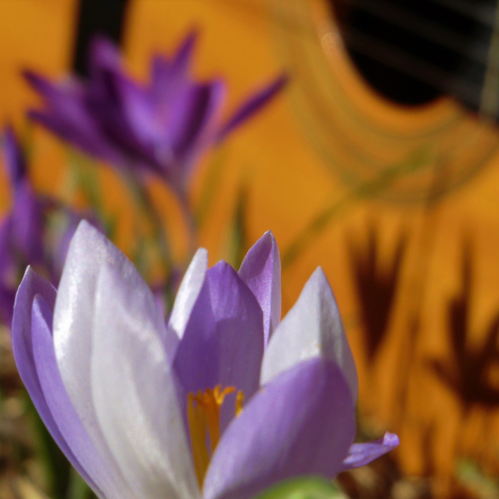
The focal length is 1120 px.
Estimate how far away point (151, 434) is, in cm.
11.8
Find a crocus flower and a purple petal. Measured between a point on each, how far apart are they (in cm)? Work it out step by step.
Crocus flower: at (143, 113), depth ≈ 21.3 cm
Purple petal: at (44, 347), depth ≈ 12.0 cm
Offset in the image plane ≈ 4.3 cm
Depth offset = 21.3 - 12.0 = 9.3 cm
Straight-line distance = sqrt(offset in the image plane^2 + depth offset^2) = sqrt(4.3^2 + 9.3^2) = 10.2 cm
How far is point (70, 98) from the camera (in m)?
0.208
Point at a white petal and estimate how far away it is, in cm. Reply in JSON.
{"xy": [147, 419], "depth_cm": 11.8}
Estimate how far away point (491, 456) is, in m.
0.259
